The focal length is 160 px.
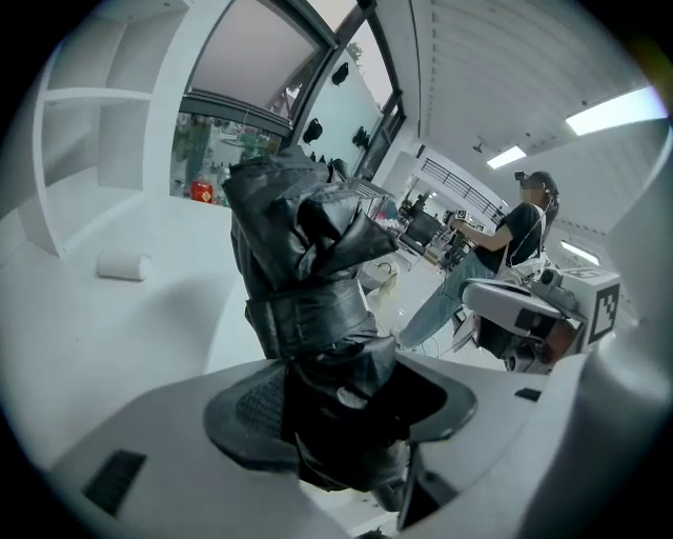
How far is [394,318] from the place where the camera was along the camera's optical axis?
61.31 inches

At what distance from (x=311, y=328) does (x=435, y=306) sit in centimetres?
113.9

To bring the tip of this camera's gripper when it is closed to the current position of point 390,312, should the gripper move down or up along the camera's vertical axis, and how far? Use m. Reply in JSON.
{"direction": "down", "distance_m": 0.364}

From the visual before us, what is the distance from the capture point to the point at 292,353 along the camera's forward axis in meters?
0.082

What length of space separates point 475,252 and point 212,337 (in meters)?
1.122

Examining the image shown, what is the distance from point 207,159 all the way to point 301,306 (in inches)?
48.72

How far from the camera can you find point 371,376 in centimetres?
7.5

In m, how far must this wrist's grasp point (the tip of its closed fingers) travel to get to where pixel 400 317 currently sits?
1.679

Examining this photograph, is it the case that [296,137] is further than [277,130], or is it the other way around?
[296,137]

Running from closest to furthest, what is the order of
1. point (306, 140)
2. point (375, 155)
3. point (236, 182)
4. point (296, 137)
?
point (236, 182), point (296, 137), point (306, 140), point (375, 155)

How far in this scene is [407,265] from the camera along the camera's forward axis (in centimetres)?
269.4

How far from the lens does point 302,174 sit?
83mm

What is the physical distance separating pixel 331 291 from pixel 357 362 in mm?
39

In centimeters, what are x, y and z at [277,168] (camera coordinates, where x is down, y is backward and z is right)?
(-6.0, -7.9, -3.6)

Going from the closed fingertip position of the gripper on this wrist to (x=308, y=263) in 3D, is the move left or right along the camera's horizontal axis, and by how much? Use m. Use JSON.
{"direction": "left", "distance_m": 0.023}

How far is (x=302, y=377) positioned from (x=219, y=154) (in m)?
1.280

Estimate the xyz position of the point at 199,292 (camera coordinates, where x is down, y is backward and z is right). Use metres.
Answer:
(0.026, -0.168, -0.183)

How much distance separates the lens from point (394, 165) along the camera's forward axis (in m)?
2.804

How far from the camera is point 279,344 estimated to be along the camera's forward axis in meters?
0.084

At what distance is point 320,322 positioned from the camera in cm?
8.0

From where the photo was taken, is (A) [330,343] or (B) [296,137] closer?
(A) [330,343]

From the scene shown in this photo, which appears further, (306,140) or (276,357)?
(306,140)

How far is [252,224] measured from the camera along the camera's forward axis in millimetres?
74

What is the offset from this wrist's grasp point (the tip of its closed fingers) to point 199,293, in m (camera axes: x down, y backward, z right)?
(-0.027, -0.058, -0.190)

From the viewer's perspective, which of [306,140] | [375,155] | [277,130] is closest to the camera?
[277,130]

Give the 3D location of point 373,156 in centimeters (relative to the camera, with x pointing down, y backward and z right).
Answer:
(-217.3, -253.6, 65.4)

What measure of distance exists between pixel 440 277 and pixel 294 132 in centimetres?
343.0
